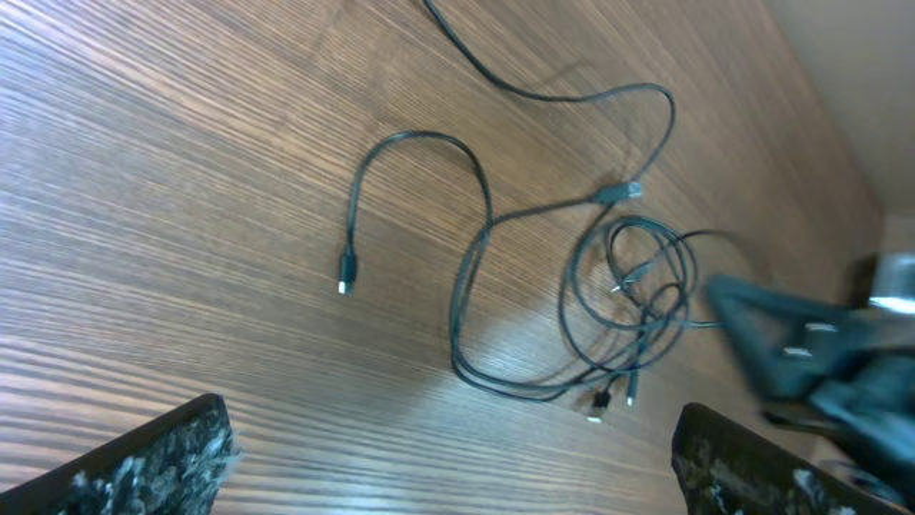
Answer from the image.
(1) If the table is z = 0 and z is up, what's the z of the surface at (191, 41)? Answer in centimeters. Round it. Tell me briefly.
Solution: It's 0 cm up.
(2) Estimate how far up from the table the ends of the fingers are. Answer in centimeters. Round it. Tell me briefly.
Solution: The tips are 19 cm up.
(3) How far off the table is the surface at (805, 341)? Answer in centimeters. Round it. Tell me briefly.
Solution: Its height is 16 cm.
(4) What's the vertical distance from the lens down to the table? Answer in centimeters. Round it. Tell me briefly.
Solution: It's 26 cm up.
